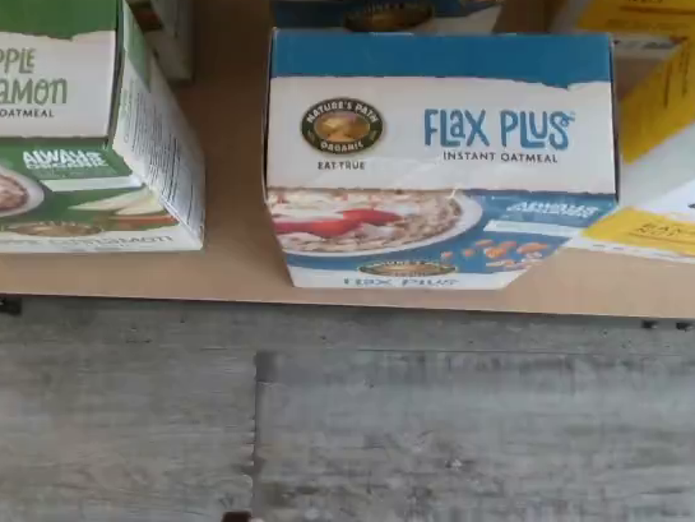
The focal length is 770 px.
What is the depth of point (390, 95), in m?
0.28
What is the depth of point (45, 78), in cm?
28.5
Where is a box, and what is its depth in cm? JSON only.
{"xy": [436, 161], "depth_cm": 27.1}
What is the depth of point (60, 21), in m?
0.29
